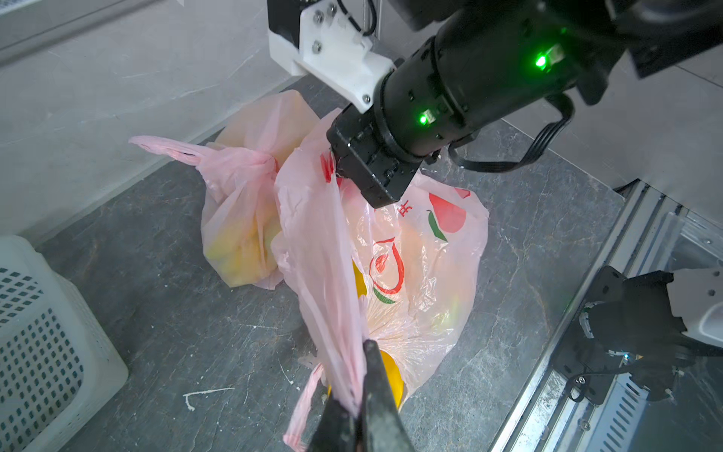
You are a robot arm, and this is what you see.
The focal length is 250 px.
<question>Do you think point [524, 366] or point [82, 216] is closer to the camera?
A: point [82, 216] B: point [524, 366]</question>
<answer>B: point [524, 366]</answer>
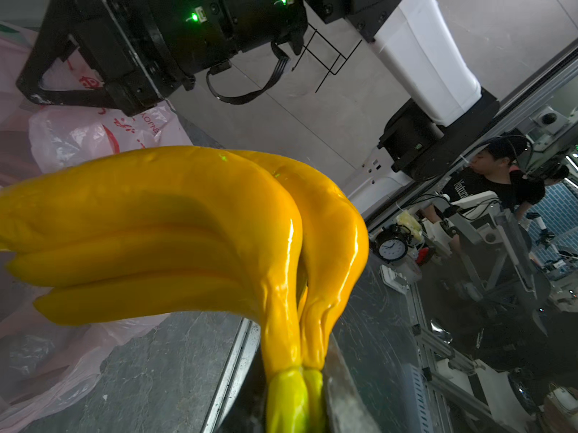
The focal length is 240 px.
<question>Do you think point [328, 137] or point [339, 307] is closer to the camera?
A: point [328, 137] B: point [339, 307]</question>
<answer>B: point [339, 307]</answer>
